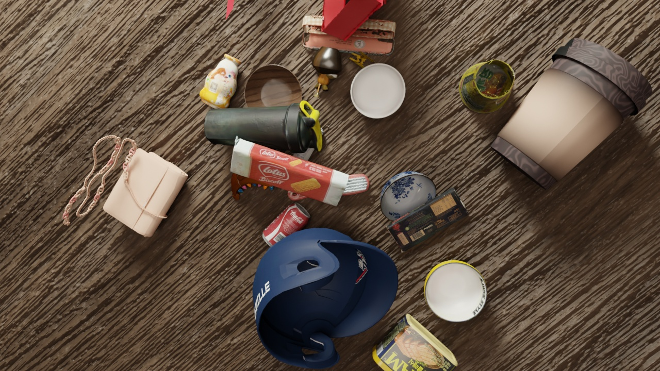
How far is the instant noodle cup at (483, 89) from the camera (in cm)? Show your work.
Edge pixels: (458, 86), (512, 86)
True size parallel to the image plane ~ 10.0 cm
Size in the image = 512 - 458 = 54 px
Focal length ~ 470 px
Depth = focal length * true size / size in the image = 470 * 10.0 / 54 = 87.0 cm
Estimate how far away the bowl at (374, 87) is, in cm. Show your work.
Edge pixels: (350, 90), (405, 90)
True size parallel to the image plane ~ 10.9 cm
Size in the image = 405 - 350 = 55 px
Depth = focal length * true size / size in the image = 470 * 10.9 / 55 = 93.1 cm
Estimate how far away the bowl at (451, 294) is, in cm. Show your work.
Edge pixels: (424, 290), (486, 290)
True size parallel to the image plane ~ 12.3 cm
Size in the image = 486 - 424 = 62 px
Depth = focal length * true size / size in the image = 470 * 12.3 / 62 = 93.2 cm
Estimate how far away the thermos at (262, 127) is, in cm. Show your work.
Edge pixels: (205, 135), (319, 125)
True size parallel to the image plane ~ 22.2 cm
Size in the image = sqrt((319 - 205)**2 + (135 - 125)**2) = 114 px
Depth = focal length * true size / size in the image = 470 * 22.2 / 114 = 91.5 cm
